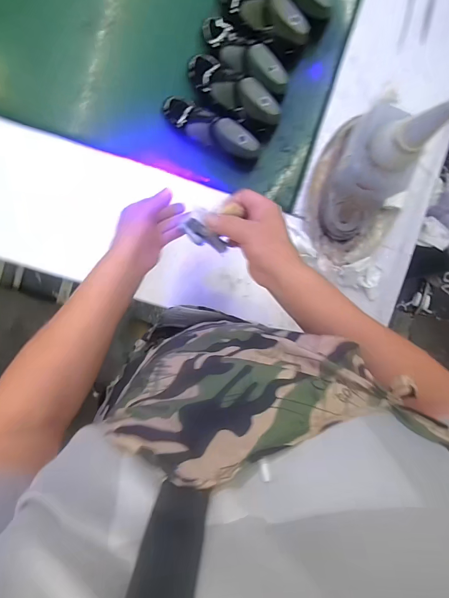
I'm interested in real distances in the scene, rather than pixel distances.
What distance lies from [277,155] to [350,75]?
0.20m

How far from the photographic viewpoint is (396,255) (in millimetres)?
657

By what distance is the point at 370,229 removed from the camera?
2.108ft

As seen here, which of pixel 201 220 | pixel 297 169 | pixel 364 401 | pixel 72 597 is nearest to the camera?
pixel 72 597

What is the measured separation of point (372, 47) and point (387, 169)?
296 millimetres

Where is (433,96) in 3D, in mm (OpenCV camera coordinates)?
(389, -376, 612)

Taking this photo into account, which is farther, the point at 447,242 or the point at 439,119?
the point at 447,242

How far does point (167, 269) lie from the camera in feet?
2.11

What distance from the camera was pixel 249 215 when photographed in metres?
0.41

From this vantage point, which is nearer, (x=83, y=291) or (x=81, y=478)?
(x=81, y=478)

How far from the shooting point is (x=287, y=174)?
2.267 ft

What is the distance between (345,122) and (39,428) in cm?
69.2

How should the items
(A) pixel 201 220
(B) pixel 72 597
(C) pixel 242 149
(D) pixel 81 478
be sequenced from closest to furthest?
1. (B) pixel 72 597
2. (D) pixel 81 478
3. (A) pixel 201 220
4. (C) pixel 242 149

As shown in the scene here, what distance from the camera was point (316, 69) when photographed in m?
0.69

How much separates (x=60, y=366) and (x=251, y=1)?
71.3 centimetres

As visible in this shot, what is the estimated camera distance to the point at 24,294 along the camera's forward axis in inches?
46.52

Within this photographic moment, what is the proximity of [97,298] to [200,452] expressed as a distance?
0.27 m

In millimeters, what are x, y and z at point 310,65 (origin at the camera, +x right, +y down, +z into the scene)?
(181, -493, 696)

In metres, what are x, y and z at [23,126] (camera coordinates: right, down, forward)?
(-0.382, -0.327, 0.626)

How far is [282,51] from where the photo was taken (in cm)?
69.1

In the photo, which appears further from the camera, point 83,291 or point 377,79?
point 377,79

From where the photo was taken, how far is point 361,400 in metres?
0.25

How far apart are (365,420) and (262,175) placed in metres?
0.58
